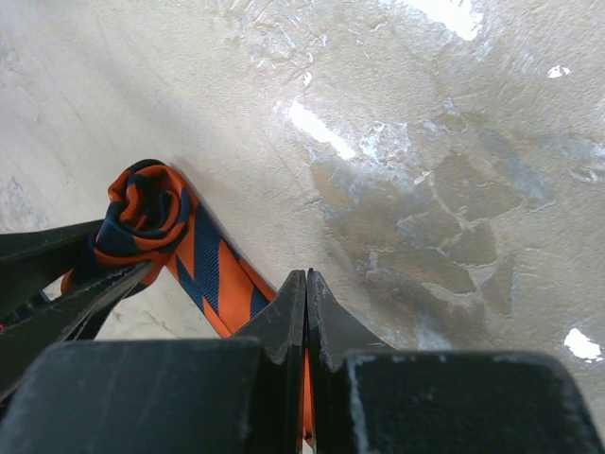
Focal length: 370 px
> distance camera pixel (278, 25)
~15.4 centimetres
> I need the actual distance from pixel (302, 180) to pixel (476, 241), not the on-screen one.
~7.7 centimetres
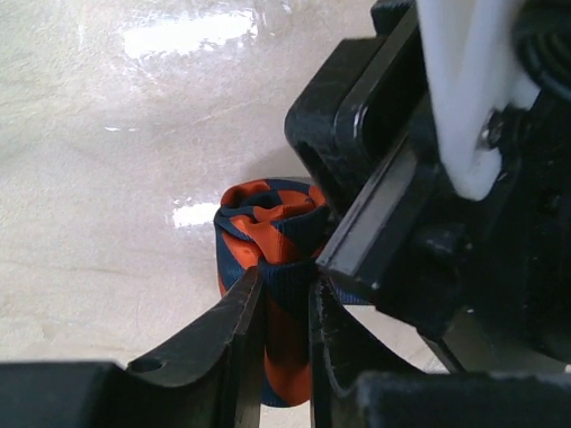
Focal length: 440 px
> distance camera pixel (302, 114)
~6.9 centimetres
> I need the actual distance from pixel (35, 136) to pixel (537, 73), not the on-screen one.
~20.1 centimetres
